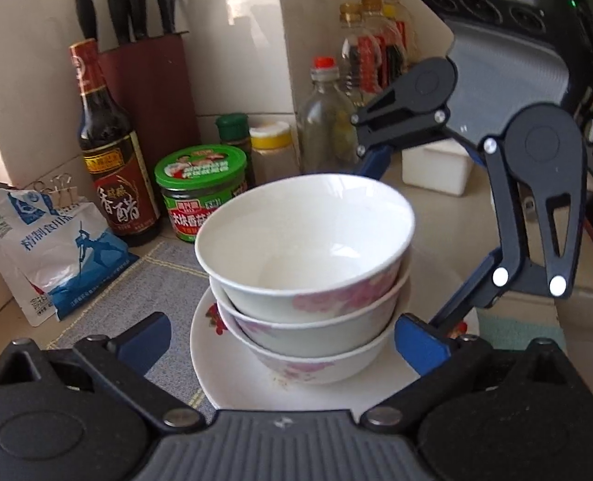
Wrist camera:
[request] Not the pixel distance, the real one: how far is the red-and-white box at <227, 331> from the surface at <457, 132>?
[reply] not in the image
[request] Let me know the depth of the surface at <304, 331>.
[reply] ~14.0cm
[request] So which is further, the blue-and-white bag or the surface at <415, 36>?
[reply] the surface at <415, 36>
[request] I'd like to know the distance between the green-lidded jar at <203, 192> and the surface at <325, 391>.
[reply] ~22.7cm
[request] Give the depth of the surface at <264, 108> relative to the camera.
[reply] ~40.9cm
[request] Point to a white plate.
[reply] <236, 382>
